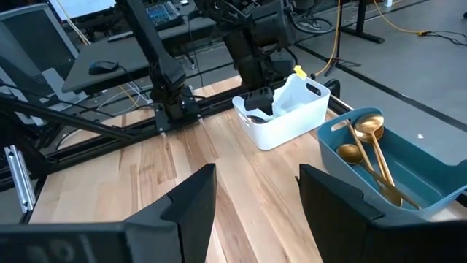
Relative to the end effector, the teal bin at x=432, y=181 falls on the right.
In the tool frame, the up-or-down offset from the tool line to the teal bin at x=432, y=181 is 15.4 cm down.
